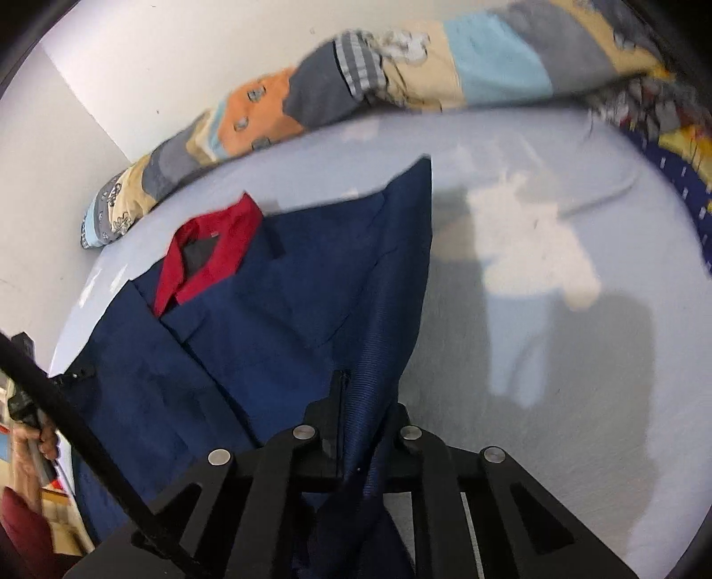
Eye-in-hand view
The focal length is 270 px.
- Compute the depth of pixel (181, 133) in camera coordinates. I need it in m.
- 0.465 meters
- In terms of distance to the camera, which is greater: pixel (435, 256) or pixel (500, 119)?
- pixel (500, 119)
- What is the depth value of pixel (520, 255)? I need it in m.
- 0.162 meters
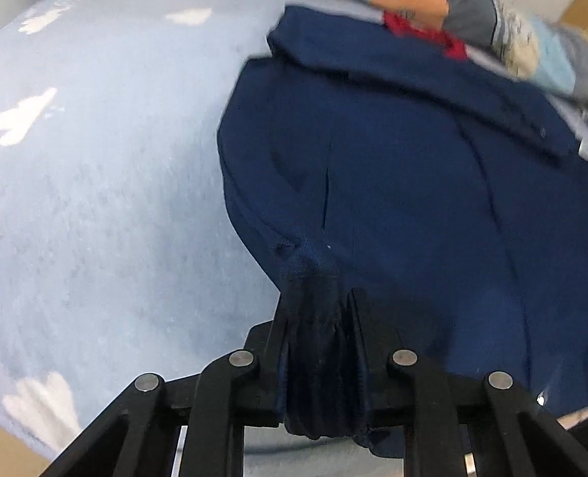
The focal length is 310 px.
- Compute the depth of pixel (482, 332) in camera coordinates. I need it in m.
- 0.174 meters
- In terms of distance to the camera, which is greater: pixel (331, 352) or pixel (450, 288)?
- pixel (450, 288)
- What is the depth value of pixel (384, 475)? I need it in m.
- 0.128 meters
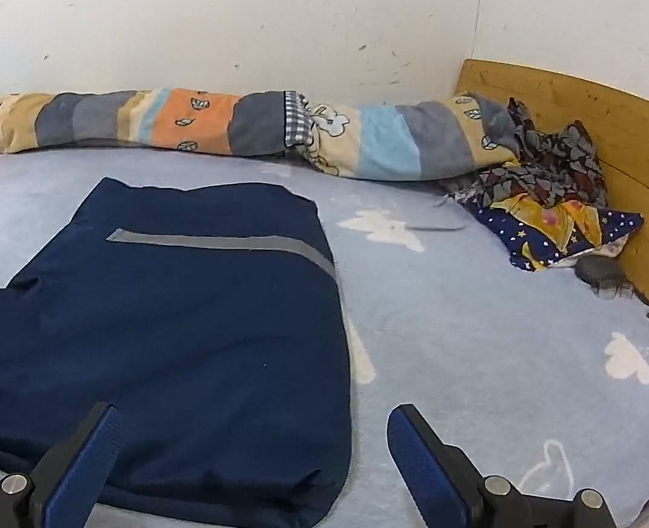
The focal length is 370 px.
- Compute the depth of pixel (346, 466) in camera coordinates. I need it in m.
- 0.176 meters
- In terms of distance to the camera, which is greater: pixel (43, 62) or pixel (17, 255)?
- pixel (43, 62)
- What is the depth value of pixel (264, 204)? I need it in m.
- 0.374 meters
